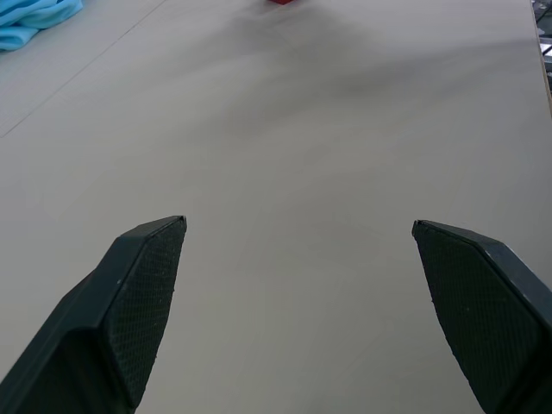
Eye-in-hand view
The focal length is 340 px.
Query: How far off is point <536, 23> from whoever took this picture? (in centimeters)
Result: Approximately 29.5 centimeters.
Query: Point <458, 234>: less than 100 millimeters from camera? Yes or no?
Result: yes
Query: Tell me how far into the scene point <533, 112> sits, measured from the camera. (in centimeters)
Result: Point <533, 112> sits about 22.7 centimeters away.
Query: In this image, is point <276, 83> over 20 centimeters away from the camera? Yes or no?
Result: yes
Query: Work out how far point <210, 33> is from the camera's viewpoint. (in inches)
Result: Estimated at 16.0 inches.
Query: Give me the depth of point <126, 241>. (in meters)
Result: Depth: 0.073 meters.
